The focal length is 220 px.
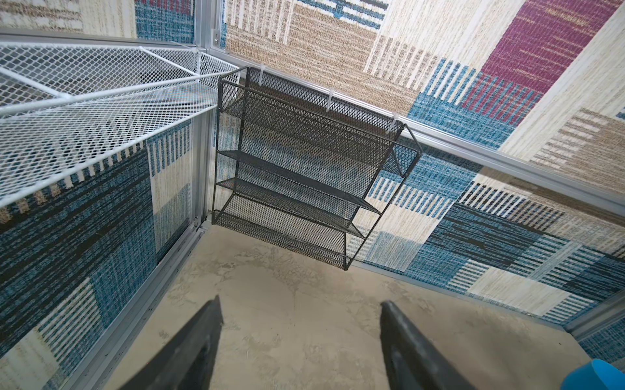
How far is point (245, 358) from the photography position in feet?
1.256

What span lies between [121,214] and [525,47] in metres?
0.733

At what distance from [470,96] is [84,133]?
1.918ft

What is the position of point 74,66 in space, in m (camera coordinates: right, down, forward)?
(-0.213, -0.108, 0.206)

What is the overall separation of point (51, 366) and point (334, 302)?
0.479 m

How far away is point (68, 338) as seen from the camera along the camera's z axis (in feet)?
1.063

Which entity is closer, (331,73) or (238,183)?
(331,73)

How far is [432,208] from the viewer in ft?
1.863

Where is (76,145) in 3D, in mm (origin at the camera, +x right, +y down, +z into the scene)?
(-176, -32, 172)

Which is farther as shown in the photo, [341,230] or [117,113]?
[341,230]

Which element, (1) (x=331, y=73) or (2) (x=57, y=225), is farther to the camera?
(1) (x=331, y=73)

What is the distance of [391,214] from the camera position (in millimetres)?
591

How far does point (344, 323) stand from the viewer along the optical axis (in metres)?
0.484

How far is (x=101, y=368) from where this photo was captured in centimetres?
33.4

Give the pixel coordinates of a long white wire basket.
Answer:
[101, 101]

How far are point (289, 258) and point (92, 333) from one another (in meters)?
0.389

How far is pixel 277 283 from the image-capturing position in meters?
0.514

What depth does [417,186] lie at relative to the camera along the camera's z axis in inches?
21.42
